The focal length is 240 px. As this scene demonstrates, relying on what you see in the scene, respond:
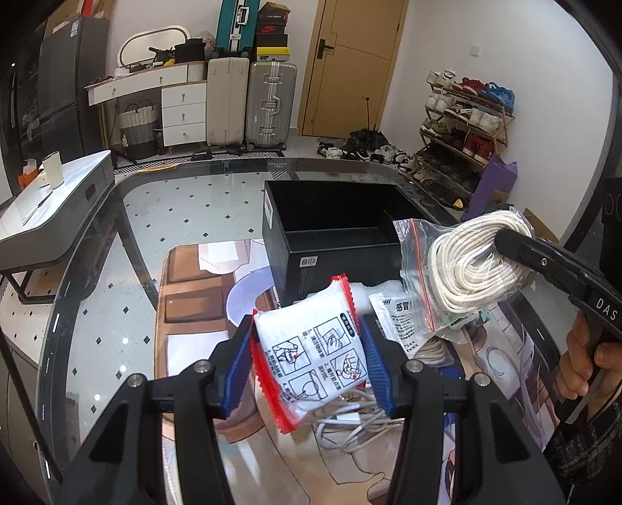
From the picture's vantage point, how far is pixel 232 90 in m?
1.320

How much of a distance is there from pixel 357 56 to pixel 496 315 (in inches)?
98.15

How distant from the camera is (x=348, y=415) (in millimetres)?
149

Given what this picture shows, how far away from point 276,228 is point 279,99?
1704 mm

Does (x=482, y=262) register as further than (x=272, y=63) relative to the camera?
No

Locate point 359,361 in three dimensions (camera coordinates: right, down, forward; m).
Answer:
(0.023, 0.047, 0.101)

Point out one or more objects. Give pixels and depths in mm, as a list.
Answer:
- empty black box (334,229): 318 mm
- white packet (311,349): 97 mm

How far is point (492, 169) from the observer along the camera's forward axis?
3.367 ft

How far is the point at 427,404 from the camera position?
0.183 ft

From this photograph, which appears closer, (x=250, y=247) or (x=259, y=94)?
(x=250, y=247)

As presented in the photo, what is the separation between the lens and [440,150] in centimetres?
153.3

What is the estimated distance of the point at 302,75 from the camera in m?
1.735

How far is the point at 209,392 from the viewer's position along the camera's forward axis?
0.064m

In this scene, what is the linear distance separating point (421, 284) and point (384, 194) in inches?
7.25

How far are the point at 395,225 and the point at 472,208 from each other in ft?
4.789

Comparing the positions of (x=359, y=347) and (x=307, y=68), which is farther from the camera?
(x=307, y=68)

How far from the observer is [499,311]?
0.830 feet

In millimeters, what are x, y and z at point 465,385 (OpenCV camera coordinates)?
(57, 47, 65)
